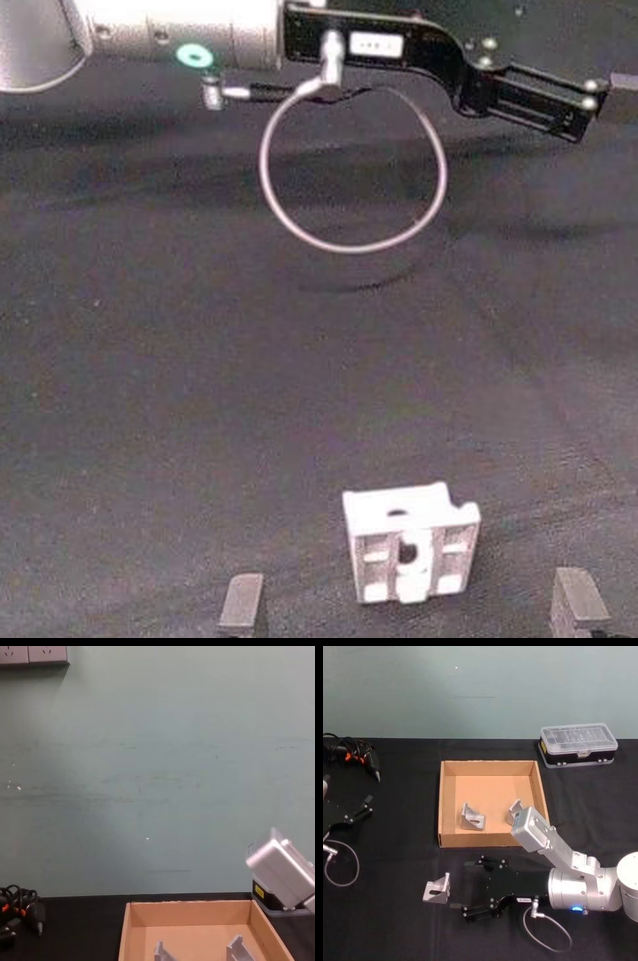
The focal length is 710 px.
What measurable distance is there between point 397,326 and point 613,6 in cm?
49.3

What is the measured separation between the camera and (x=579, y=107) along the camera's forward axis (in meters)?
0.270

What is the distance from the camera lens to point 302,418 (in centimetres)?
27.4

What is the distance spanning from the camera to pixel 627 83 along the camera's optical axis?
272 mm

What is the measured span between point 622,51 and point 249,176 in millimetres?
336

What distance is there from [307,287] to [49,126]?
247 millimetres

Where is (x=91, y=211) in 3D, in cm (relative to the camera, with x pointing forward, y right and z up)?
(39.7, -12.4, 5.8)

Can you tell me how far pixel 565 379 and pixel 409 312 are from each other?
0.244ft

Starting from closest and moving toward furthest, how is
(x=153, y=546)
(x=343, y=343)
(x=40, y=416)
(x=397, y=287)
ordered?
(x=153, y=546) → (x=40, y=416) → (x=343, y=343) → (x=397, y=287)

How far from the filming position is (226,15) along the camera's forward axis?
10.96 inches

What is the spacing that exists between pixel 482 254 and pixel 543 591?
0.597 feet

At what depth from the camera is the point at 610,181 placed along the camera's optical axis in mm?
404

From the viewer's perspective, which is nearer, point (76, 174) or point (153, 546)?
point (153, 546)

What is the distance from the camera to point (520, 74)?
0.274m

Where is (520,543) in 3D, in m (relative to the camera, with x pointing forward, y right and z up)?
(0.227, 0.066, -0.074)

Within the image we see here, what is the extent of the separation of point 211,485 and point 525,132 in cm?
31.7

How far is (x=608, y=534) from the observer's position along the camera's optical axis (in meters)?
0.227

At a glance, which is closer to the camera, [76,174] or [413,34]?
[413,34]

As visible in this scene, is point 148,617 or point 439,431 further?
point 439,431

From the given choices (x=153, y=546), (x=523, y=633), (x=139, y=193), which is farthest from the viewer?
(x=139, y=193)

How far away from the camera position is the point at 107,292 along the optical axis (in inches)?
13.41

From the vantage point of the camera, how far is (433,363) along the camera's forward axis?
0.294 metres

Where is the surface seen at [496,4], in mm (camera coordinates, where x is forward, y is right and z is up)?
(285, 71, 125)
